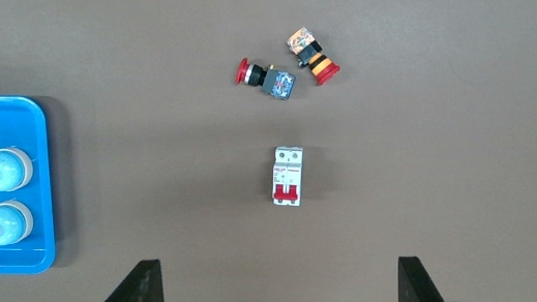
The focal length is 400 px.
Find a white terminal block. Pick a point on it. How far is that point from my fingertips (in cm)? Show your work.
Where the fingertips would meet: pixel (280, 265), depth ≈ 16.4 cm
White terminal block: pixel (287, 180), depth ≈ 52.3 cm
Ahead = object depth - fingertip depth = 52.3 - 16.4 = 35.9 cm
Right of the fingertips ≈ -1.4 cm
Down from the fingertips ≈ 2.0 cm
Total distance = √(ahead² + right² + down²) = √(35.9² + (-1.4)² + 2.0²) = 36.0 cm
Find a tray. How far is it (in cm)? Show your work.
Pixel: (6, 120)
Opposite edges: (14, 96), (14, 272)
Span in the image = 272 - 96 = 176 px
Physical span ≈ 26.1 cm
Distance = focal length × physical span / span in the image = 400 × 26.1 / 176 = 59.3 cm
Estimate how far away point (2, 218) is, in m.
0.569
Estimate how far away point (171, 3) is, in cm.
56.1
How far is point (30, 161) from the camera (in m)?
0.590
